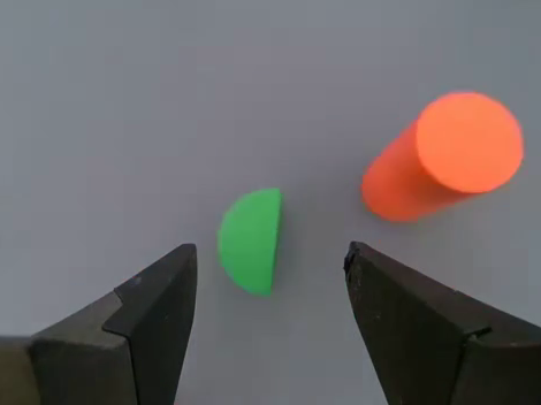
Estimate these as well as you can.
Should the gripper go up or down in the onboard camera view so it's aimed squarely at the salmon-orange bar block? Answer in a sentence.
Per the wrist feed, pointing the jaws at the salmon-orange bar block needs a move up.
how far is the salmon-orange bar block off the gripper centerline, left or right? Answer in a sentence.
To be in line with the salmon-orange bar block, the fingertips should slide 48 millimeters to the right.
